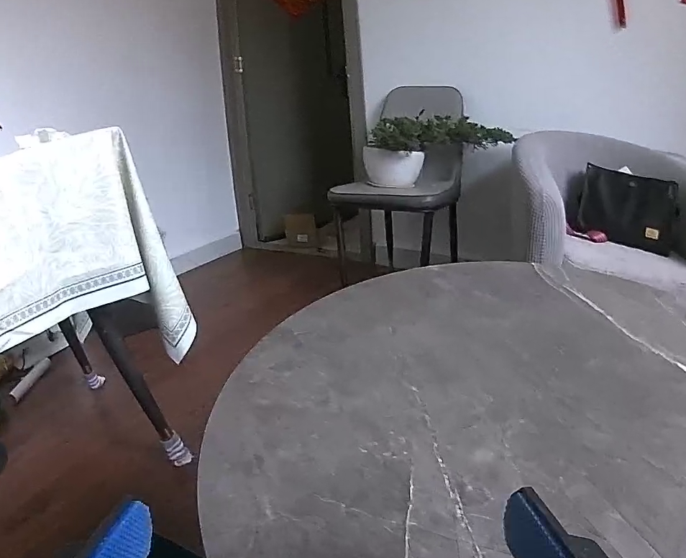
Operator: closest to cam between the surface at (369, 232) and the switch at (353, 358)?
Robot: Switch not found.
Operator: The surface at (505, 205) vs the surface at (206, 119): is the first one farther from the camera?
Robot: No.
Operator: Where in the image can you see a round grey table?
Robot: (543, 458)
